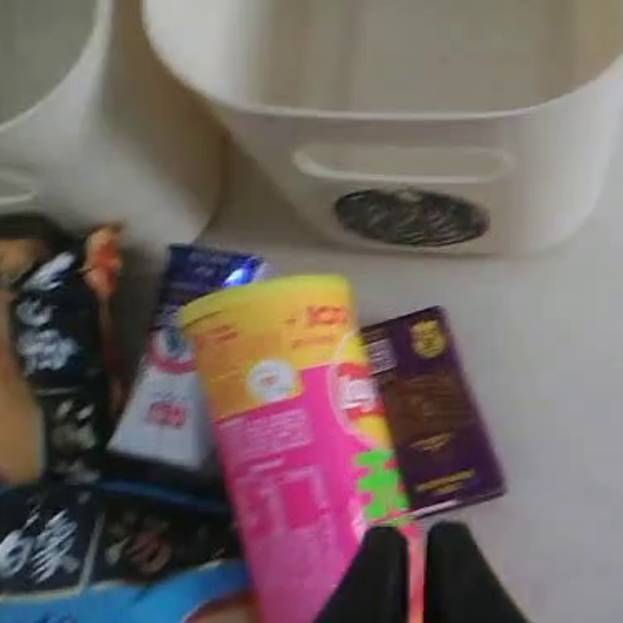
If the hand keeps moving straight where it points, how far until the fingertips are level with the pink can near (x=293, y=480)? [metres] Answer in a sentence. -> The forward offset of the pink can near (x=293, y=480) from the gripper's fingertips along the tool axis is 0.164 metres.
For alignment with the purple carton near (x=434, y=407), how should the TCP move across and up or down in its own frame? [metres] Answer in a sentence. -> The alignment correction needed for the purple carton near (x=434, y=407) in the gripper's own frame is 0.010 metres to the right and 0.071 metres down.
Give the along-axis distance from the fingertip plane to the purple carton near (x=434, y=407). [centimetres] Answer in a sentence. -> To be level with the purple carton near (x=434, y=407), the gripper must still advance 22.7 centimetres.
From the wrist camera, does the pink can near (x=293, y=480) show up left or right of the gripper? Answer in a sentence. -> In this image, the pink can near (x=293, y=480) sits on the gripper's left.
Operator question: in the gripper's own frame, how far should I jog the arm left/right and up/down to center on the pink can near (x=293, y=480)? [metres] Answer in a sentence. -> To line the gripper up with the pink can near (x=293, y=480) in its own frame, it should move 0.044 metres to the left and 0.073 metres down.
